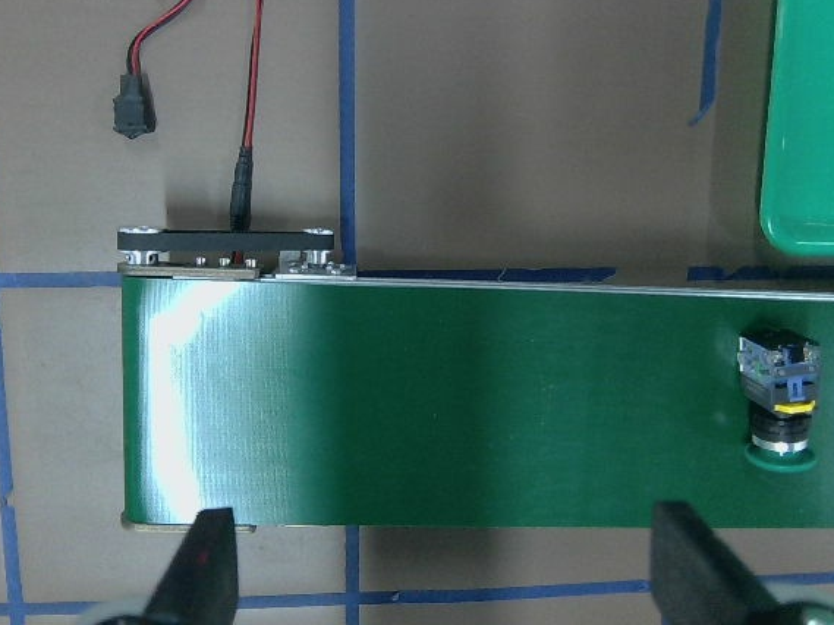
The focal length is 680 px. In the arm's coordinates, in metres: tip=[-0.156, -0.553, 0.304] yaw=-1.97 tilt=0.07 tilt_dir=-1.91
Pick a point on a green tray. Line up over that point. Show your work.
Green tray: pixel (806, 178)
Spot straight below the gripper: (381, 330)
Offset right in the image ~ 0.300 m
Offset up in the image ~ 0.084 m
Image right, in the arm's axes = (cos(yaw), sin(yaw)) = (cos(-1.97), sin(-1.97)) = (-0.389, -0.921)
Image up, in the arm's axes = (-sin(yaw), cos(yaw)) = (0.921, -0.389)
Move = offset right * image right + offset up * image up = 0.300 * (-0.389, -0.921) + 0.084 * (0.921, -0.389) = (-0.039, -0.309) m
Goal = tip + move = (-0.156, -0.553) + (-0.039, -0.309) = (-0.195, -0.862) m
Length of the move = sqrt((-0.039)**2 + (-0.309)**2) = 0.311 m
Lined up already (within 0.02 m)? 0.311 >= 0.02, so no
